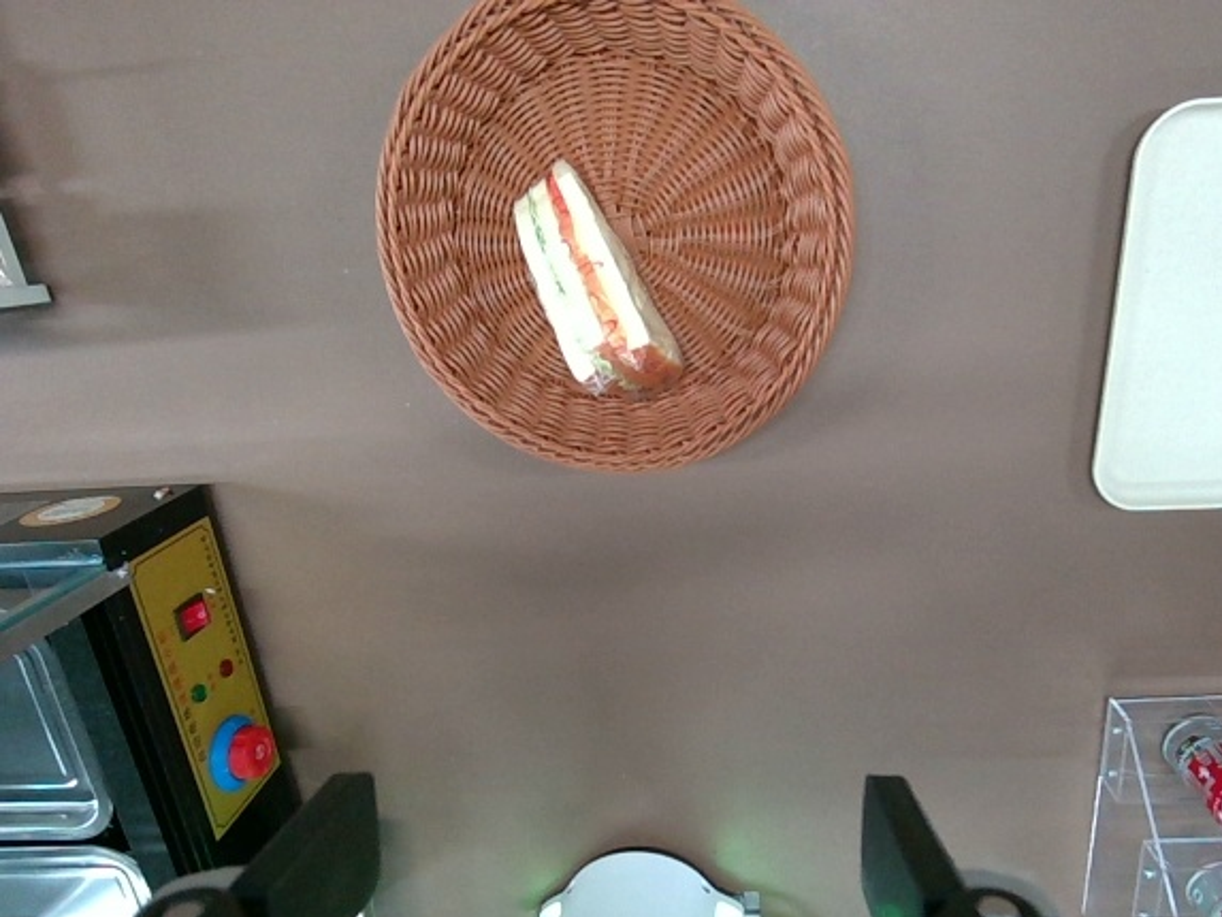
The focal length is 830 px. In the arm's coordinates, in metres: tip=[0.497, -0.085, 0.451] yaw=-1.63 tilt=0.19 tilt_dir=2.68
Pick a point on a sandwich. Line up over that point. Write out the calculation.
Sandwich: at (593, 282)
Where the gripper would land: (712, 391)
Error right in the image ~ -0.067 m
Error up in the image ~ 0.076 m
Image right, in the arm's axes = (cos(yaw), sin(yaw)) = (cos(-1.63), sin(-1.63)) = (-0.059, -0.998)
Image up, in the arm's axes = (-sin(yaw), cos(yaw)) = (0.998, -0.059)
Move = error right * image right + error up * image up = -0.067 * (-0.059, -0.998) + 0.076 * (0.998, -0.059) = (0.080, 0.062) m
Goal = tip + move = (0.497, -0.085) + (0.080, 0.062) = (0.577, -0.023) m
Length of the move = sqrt(0.080**2 + 0.062**2) = 0.101 m
Already lined up (within 0.02 m)? 0.101 >= 0.02, so no
